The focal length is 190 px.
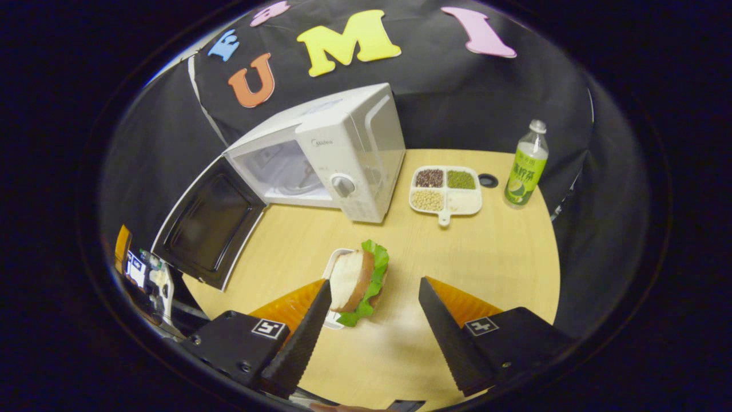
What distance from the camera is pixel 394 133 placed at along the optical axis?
0.418m

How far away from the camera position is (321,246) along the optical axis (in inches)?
15.35

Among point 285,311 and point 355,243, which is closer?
point 285,311

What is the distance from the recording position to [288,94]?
20.81 inches

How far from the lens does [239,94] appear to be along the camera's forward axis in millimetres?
506

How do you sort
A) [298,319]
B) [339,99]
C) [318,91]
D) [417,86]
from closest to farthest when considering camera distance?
1. [298,319]
2. [339,99]
3. [417,86]
4. [318,91]

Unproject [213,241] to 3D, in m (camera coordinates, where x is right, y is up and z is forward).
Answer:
(-0.431, -0.100, 0.363)

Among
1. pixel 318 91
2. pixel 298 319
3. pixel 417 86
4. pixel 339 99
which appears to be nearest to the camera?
pixel 298 319

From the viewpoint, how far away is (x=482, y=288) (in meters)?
0.231

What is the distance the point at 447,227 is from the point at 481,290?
15.6cm

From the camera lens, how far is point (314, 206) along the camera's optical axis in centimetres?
49.7

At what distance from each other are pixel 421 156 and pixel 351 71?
406 millimetres

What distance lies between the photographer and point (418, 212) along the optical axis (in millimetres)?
381

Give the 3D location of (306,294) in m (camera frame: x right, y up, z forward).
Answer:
(-0.043, -0.068, 0.111)

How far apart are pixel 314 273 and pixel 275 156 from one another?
18.13 inches

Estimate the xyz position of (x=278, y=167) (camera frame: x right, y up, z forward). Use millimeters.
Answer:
(-311, 166, 569)

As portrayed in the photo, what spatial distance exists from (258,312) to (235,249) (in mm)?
483

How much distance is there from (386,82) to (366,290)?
61.9 centimetres

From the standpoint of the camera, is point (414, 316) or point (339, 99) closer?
point (414, 316)

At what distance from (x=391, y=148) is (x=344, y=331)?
0.431 metres

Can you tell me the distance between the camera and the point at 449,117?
48.5 centimetres

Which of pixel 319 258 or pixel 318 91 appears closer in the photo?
pixel 319 258

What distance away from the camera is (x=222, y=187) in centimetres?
39.9
